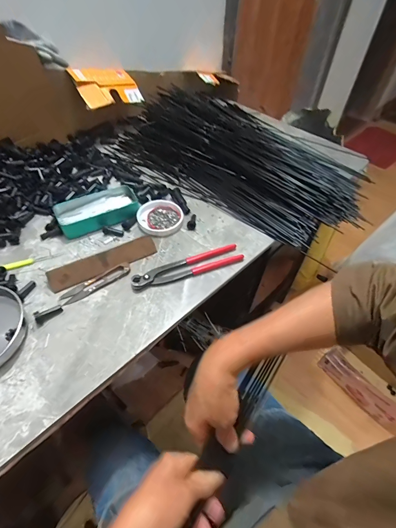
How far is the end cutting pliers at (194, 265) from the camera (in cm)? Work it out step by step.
Edge pixels: (131, 288), (243, 254)
True size across the line of sight: about 20.0 cm
Apparent size = sqrt((243 - 131)^2 + (288 - 254)^2) = 117 px
Focal length: about 280 px
Distance from the camera = focal length * true size / apparent size = 280 * 20.0 / 117 = 47.9 cm
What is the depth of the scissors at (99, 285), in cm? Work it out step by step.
Edge pixels: (59, 300), (129, 265)
True size across the line of sight: about 12.6 cm
Apparent size = sqrt((129 - 59)^2 + (300 - 265)^2) = 78 px
Distance from the camera = focal length * true size / apparent size = 280 * 12.6 / 78 = 45.2 cm
